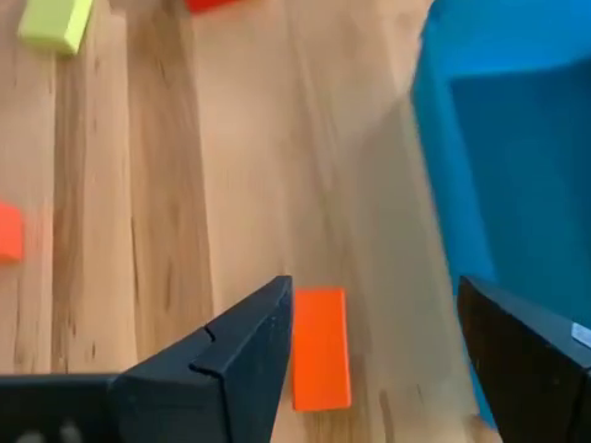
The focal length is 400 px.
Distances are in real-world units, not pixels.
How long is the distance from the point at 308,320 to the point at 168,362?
0.480 ft

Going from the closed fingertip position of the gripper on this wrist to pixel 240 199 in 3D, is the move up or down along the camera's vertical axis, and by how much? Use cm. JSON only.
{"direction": "up", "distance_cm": 3.2}

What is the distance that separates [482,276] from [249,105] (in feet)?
0.58

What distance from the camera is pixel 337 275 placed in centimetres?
24.0

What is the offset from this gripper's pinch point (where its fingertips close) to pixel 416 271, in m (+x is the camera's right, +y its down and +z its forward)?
(0.052, 0.012, 0.133)

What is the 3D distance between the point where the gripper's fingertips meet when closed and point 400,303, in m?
0.14

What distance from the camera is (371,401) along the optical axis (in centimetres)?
22.5

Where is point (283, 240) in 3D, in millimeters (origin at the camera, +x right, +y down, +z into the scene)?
(-6, 12, 245)

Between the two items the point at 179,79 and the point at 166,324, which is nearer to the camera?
the point at 166,324

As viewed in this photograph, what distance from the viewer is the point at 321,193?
9.93 inches

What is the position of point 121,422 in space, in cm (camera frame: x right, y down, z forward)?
(-1.6, 1.9, 3.9)

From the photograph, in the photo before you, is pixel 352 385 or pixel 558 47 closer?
pixel 352 385

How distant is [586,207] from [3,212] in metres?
0.35

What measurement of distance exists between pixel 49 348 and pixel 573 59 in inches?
15.27

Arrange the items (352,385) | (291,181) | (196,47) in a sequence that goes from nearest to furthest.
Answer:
(352,385) < (291,181) < (196,47)

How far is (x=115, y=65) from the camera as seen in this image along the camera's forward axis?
0.27 meters

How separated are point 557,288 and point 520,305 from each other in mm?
198

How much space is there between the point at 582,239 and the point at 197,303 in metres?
0.25

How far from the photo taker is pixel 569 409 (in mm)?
58

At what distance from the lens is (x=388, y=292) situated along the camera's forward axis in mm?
238

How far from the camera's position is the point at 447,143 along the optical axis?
0.21m

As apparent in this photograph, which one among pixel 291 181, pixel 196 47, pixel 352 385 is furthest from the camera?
pixel 196 47

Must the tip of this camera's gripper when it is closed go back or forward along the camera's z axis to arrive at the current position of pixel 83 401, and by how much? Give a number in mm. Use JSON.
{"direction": "back", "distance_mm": 69}

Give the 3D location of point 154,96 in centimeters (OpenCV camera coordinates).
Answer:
(-8.9, -8.0, 26.8)

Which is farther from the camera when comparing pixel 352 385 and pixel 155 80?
pixel 155 80

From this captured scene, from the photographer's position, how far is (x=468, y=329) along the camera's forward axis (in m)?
0.09

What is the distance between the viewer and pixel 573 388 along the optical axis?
57mm
